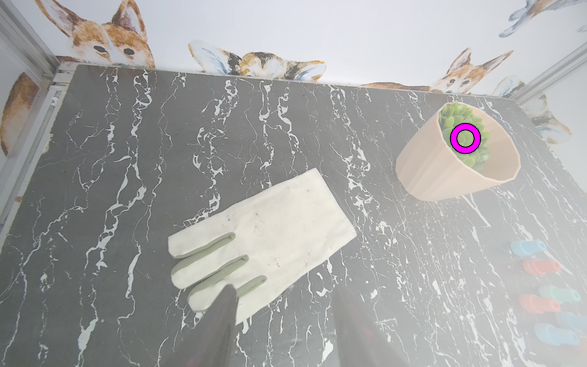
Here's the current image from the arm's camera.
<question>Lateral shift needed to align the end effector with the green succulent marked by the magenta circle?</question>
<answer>261 millimetres right</answer>
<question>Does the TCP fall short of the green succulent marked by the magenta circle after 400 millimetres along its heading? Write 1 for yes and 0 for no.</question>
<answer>0</answer>
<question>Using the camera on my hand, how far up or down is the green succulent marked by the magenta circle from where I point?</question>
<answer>3 millimetres up</answer>
